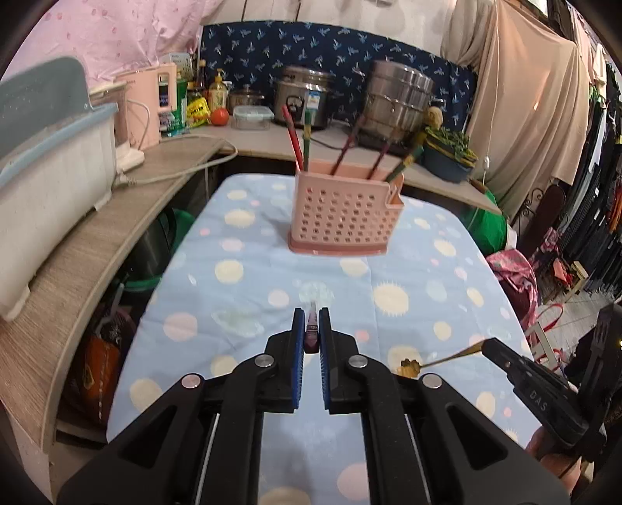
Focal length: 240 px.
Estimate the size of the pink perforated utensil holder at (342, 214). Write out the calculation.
Real size ≈ 15.8 cm
Opposite edges: (342, 255), (352, 164)
Apparent size = √((352 - 342)² + (255 - 164)²) = 92 px
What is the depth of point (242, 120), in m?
0.746
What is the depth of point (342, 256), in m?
0.419
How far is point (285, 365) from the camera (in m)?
0.075
